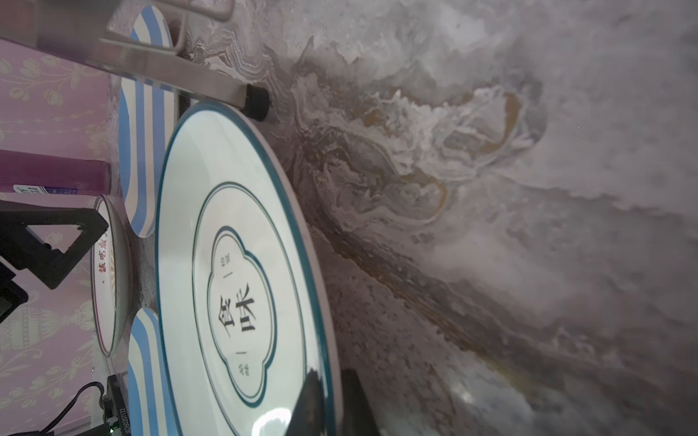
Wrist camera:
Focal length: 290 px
- depth at point (285, 150): 5.5 inches.
- range offset point (270, 248) behind point (460, 26): 1.8 inches.
- point (595, 339) depth from viewpoint: 2.7 inches.
- sensor-to-point (348, 162) distance: 4.5 inches.
- farther target (point (405, 94), point (536, 92)): Point (405, 94).
- point (536, 92) ↔ point (285, 150) distance: 4.0 inches.
